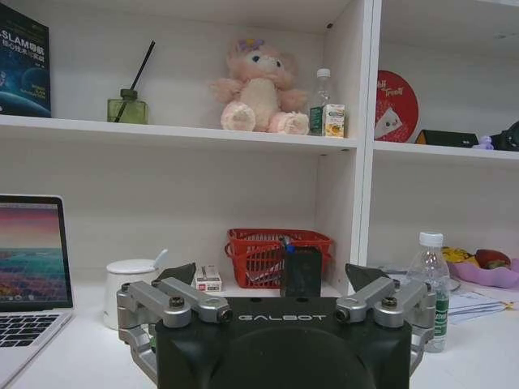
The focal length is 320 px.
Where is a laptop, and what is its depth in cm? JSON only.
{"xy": [35, 277], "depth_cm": 50.8}
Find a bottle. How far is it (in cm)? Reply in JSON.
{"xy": [430, 267], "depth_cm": 47.2}
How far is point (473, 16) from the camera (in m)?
0.755
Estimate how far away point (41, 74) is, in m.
0.750
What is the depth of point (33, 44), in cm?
73.0
